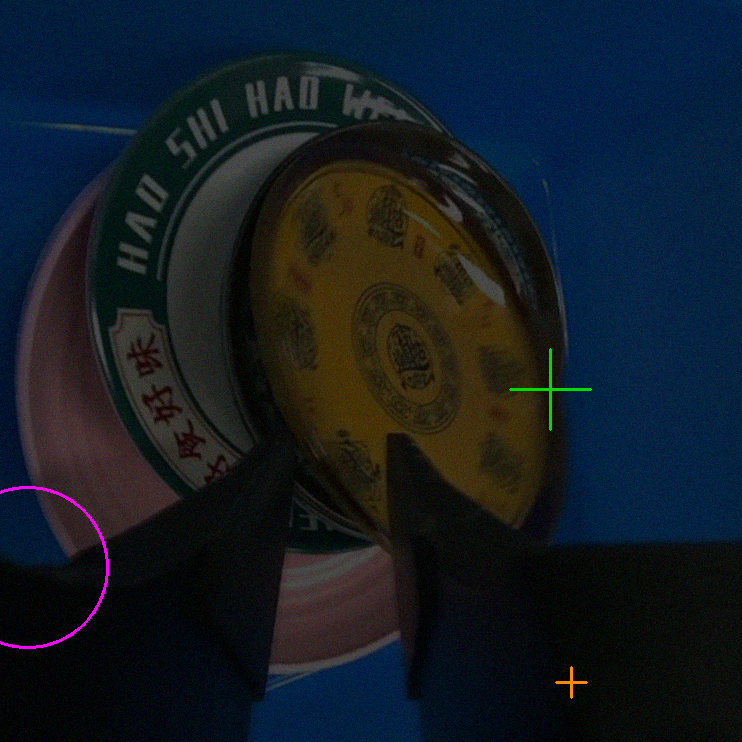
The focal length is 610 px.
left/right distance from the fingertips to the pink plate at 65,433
8.2cm to the left.
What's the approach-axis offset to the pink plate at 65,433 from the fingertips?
1.5cm.
